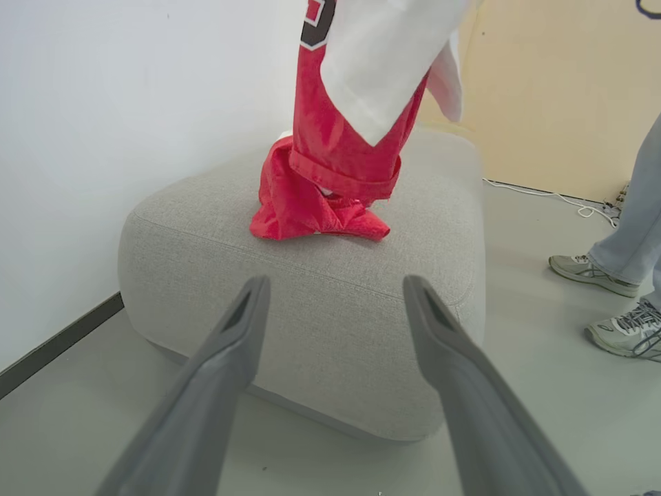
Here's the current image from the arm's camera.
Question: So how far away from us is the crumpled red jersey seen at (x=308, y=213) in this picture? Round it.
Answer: It's 39 cm away.

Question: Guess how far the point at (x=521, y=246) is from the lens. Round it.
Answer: About 116 cm.

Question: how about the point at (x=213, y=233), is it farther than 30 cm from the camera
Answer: Yes.

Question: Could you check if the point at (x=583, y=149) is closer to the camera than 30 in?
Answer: No.

